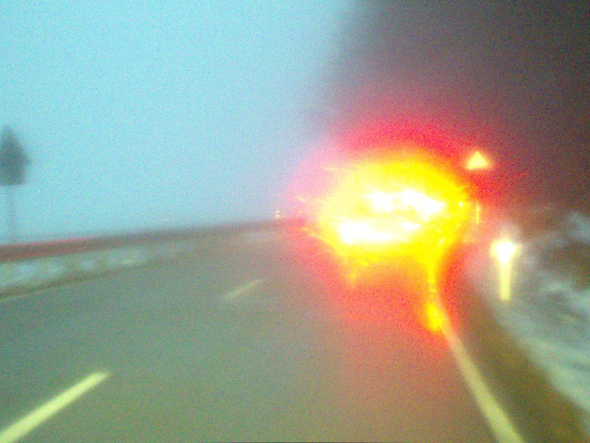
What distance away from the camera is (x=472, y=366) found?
11.3 meters

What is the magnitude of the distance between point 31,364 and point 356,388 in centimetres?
309

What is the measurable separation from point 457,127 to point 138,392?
33.6m

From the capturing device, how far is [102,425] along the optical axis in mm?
8284

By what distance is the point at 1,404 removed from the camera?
30.0 feet

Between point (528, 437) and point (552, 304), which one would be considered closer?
point (528, 437)

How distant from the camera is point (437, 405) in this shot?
30.2 feet

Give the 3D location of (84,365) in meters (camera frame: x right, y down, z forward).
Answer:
(-1.87, 1.27, 11.24)

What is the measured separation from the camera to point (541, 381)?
10016 millimetres

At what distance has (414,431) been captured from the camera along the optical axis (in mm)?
8232

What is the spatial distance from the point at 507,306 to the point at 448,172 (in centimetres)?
2709

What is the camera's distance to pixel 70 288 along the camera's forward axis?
20.9 metres

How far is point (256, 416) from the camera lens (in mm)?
8724

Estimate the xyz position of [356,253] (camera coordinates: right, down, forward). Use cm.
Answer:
(135, 70, 2780)

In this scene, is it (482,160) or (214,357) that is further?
(482,160)

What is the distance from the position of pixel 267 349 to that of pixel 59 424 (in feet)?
14.0

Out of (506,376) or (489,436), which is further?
(506,376)

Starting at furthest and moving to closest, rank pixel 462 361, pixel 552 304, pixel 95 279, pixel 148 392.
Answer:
pixel 95 279, pixel 552 304, pixel 462 361, pixel 148 392

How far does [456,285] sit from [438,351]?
24.9 feet

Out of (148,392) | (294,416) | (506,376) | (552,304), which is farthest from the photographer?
(552,304)

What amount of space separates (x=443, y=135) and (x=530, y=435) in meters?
35.1

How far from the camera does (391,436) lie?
7.94 metres

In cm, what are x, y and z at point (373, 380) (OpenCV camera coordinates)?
(64, 128, 1027)
